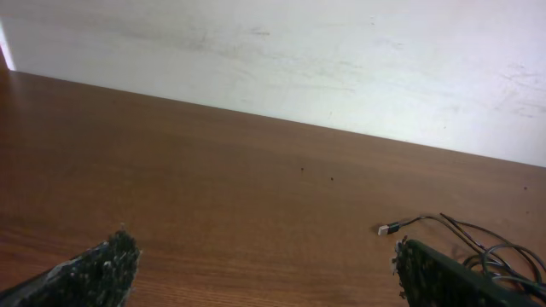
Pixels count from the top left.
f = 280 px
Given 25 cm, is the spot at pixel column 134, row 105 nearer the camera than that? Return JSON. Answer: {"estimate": false}
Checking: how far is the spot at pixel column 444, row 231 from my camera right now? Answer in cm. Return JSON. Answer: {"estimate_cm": 39.1}
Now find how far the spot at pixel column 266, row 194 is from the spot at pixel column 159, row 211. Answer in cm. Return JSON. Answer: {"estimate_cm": 13.9}
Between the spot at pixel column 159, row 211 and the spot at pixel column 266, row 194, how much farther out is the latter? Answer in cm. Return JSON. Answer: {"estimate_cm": 6.2}
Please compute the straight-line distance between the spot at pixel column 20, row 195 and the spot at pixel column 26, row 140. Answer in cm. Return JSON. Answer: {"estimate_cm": 13.1}
